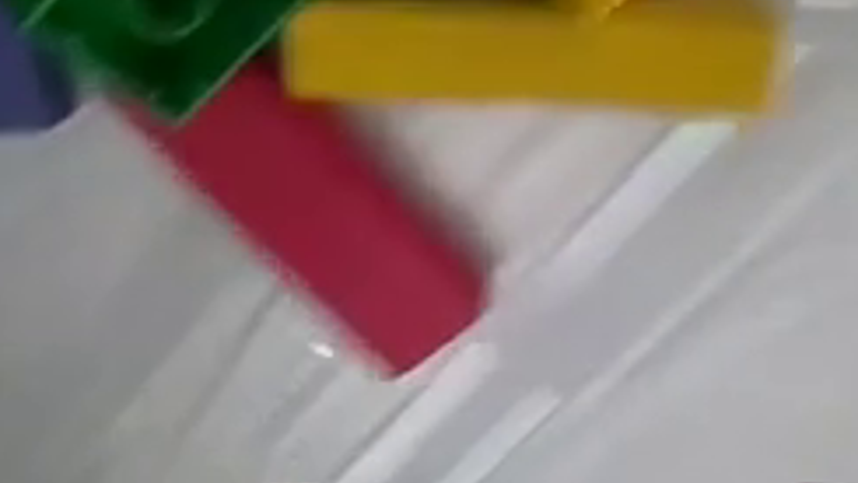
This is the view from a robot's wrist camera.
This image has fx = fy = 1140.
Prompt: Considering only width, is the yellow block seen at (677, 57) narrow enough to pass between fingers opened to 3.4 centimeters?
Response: yes

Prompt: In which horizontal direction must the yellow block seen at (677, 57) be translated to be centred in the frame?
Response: left

